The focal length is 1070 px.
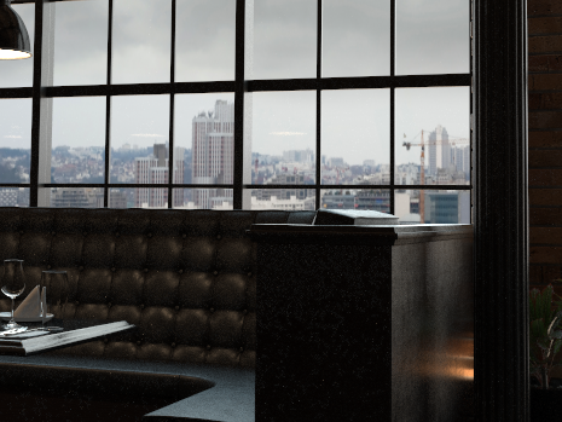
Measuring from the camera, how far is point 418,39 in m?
5.45

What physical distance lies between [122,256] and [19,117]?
1.37 metres

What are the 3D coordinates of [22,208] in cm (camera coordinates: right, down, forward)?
(-134, -1, 552)

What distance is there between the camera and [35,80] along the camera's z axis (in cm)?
602

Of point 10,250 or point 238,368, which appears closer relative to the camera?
point 238,368

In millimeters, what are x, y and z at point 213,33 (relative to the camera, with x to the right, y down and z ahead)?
(-369, -969, 5787)

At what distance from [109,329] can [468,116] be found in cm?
224

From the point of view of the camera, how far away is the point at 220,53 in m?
5.77

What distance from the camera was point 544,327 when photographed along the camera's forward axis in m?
4.68

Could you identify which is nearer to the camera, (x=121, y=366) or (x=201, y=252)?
(x=121, y=366)

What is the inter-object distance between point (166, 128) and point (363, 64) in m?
1.15

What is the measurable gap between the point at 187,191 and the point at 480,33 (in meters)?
2.24

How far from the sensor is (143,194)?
5899 mm

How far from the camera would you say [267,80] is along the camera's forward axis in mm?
5672

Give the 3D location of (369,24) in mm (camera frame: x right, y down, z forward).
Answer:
(456, -964, 5527)

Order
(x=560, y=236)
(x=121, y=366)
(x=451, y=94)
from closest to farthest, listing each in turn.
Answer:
(x=121, y=366), (x=560, y=236), (x=451, y=94)

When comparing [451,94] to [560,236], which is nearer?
[560,236]

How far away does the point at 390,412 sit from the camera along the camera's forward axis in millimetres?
3272

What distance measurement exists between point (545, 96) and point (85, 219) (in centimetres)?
232

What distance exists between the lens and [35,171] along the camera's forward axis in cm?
601

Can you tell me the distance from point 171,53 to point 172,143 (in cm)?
50

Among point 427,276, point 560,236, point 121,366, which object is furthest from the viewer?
point 560,236

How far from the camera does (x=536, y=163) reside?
508 centimetres
